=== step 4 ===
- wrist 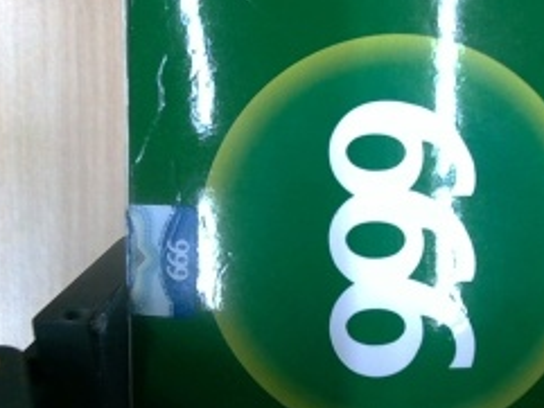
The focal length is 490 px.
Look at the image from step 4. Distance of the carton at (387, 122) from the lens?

6.0 centimetres.

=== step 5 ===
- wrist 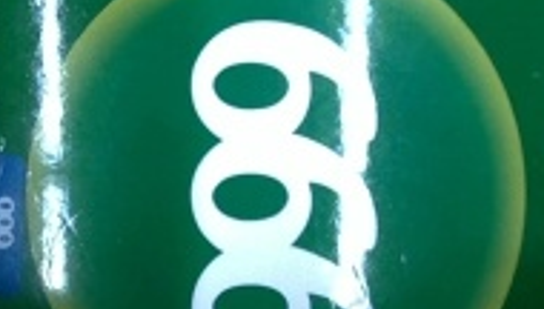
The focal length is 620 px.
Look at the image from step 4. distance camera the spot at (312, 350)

6.1 centimetres.

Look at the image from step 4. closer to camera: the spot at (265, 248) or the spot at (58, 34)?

The spot at (265, 248).

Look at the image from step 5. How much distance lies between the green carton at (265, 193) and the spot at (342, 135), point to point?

0.9 centimetres.

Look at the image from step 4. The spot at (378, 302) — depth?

6.0 centimetres.

